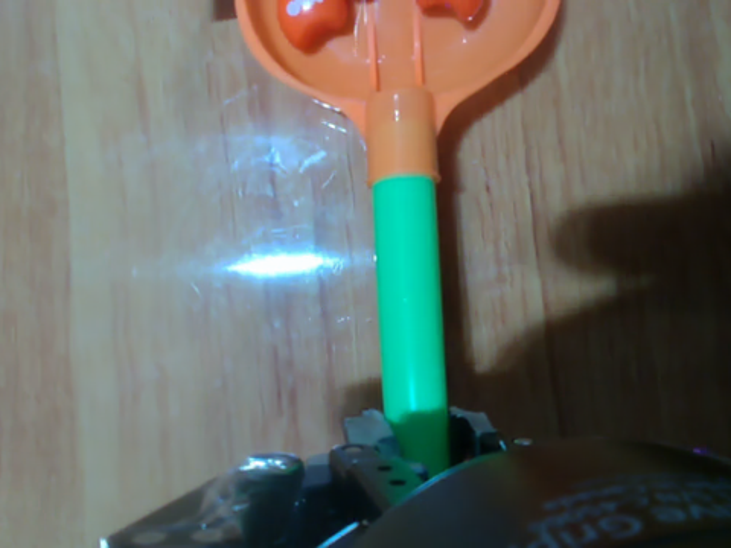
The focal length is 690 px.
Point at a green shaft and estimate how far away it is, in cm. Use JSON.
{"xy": [405, 218], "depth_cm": 18.4}
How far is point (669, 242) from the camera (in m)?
0.242
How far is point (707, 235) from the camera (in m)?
0.240
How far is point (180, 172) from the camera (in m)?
0.270
